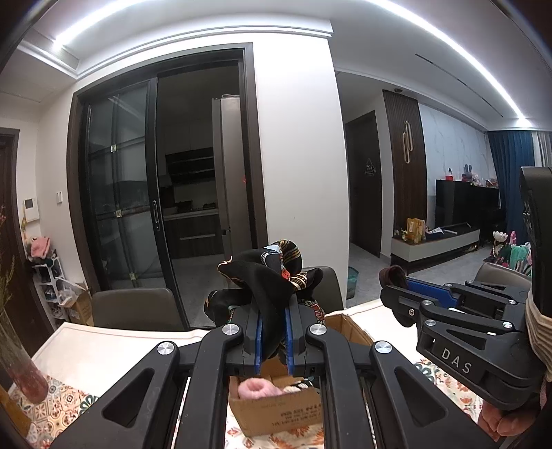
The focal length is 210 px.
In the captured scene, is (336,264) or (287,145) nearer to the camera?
(287,145)

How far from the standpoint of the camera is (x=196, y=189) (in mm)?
3338

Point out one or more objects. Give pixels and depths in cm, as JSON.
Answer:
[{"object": "black patterned scarf", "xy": [273, 273], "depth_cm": 10.2}, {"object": "sock", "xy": [393, 275], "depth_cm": 14.9}, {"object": "open cardboard box", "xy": [276, 411], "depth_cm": 21.9}]

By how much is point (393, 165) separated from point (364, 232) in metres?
1.242

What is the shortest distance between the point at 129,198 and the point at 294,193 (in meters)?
1.179

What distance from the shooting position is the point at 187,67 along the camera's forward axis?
110.3 cm

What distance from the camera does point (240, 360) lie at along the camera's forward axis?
2.61 inches

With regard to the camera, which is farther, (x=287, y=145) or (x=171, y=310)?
(x=287, y=145)

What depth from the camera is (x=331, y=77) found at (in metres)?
1.178

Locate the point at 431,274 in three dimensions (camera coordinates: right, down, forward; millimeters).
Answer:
(1884, 466, 1988)

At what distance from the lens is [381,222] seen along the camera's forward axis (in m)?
2.645

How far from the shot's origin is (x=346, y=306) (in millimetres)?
1758

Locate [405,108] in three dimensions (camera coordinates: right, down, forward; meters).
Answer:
(1.720, -1.647, 2.019)

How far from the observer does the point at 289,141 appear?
4.124 feet

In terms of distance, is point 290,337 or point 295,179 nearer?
point 290,337

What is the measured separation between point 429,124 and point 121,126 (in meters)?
3.633

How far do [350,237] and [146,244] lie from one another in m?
3.205

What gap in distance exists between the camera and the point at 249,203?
4.578ft
